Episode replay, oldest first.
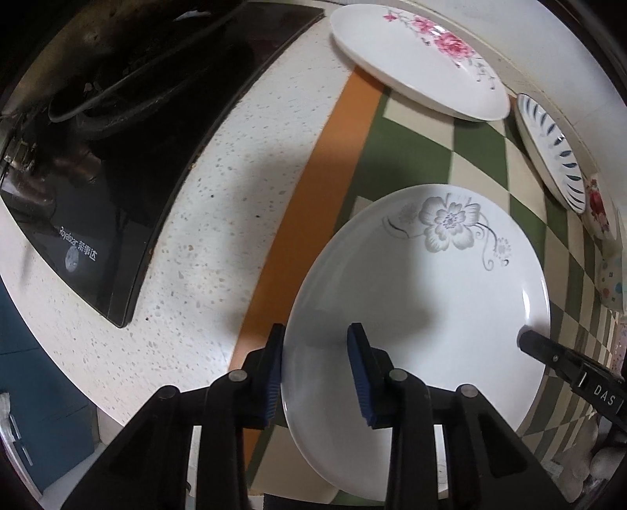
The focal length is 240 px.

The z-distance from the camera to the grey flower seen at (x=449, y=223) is 139 mm.
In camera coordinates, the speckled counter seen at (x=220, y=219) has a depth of 132 mm.
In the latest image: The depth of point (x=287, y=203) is 139 mm.
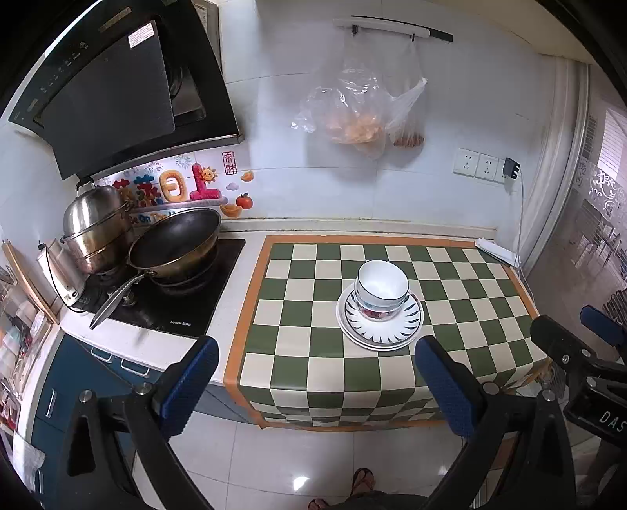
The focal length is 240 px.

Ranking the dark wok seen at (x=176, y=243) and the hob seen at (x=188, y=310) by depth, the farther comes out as the dark wok.
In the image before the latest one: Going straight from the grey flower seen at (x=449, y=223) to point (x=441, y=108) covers 105 mm.
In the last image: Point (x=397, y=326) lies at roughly 503 mm from the camera.
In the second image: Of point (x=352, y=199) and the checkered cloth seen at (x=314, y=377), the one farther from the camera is point (x=352, y=199).
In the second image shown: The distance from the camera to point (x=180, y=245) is 716 mm.
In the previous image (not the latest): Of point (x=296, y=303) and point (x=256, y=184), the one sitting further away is point (x=256, y=184).
